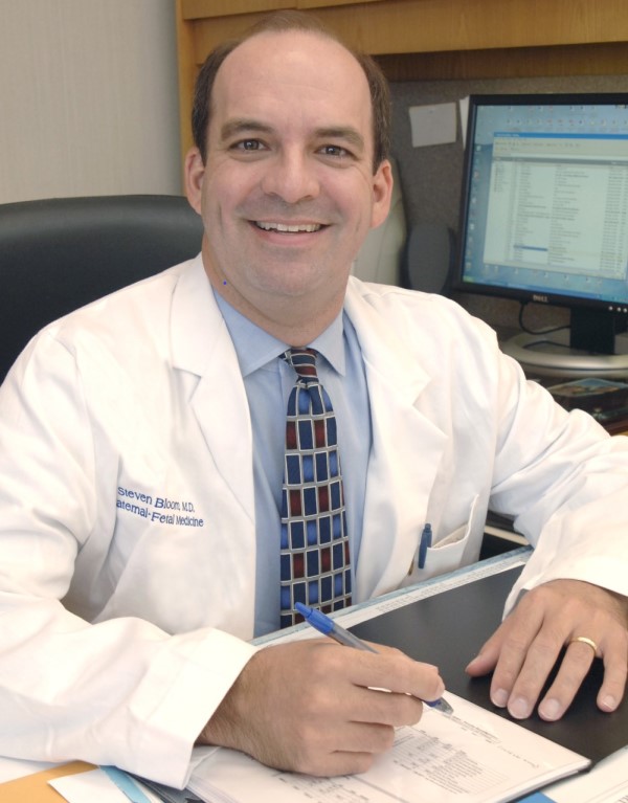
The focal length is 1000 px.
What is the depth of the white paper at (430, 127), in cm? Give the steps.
Opposite edges: (409, 123), (457, 123)
Actual size ≈ 9.6 cm
Apparent size = 457 - 409 = 48 px
Depth = focal length · actual size / apparent size = 1000 · 9.6 / 48 = 200.0 cm
